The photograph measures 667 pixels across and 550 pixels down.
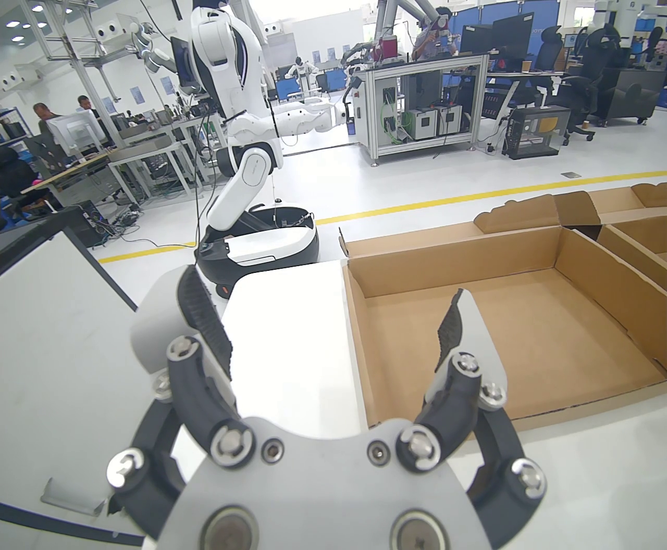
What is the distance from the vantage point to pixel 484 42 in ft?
7.750

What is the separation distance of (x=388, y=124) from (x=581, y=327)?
3109 millimetres

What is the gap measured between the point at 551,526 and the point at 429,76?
376.6cm

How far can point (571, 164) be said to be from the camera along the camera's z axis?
85.54 inches

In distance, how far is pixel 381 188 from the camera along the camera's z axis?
2.387 m

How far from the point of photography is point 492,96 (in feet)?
8.382

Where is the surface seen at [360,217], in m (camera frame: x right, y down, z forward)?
(0.292, -0.495, 2.045)

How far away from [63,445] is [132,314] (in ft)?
0.796

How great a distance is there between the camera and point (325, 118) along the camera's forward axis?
966mm

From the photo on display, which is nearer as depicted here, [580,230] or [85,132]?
[580,230]

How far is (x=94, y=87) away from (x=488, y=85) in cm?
508.0

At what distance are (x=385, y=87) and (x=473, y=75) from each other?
95.2 cm

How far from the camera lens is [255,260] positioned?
1318 mm

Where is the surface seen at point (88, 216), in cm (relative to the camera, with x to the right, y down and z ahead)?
(-254.4, -66.3, 253.9)

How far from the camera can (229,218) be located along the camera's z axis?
1.358 meters

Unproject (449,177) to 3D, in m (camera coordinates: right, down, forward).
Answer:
(1.182, -0.960, 2.328)

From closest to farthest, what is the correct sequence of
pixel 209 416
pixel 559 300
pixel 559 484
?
1. pixel 209 416
2. pixel 559 484
3. pixel 559 300

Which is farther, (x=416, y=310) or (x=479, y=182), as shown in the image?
(x=479, y=182)

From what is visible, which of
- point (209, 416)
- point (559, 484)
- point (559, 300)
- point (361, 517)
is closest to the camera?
point (361, 517)

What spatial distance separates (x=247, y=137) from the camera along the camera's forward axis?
1.002 meters

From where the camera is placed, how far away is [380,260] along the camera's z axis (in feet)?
1.182

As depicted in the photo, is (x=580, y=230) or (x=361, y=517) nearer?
(x=361, y=517)

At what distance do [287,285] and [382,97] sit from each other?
2940mm
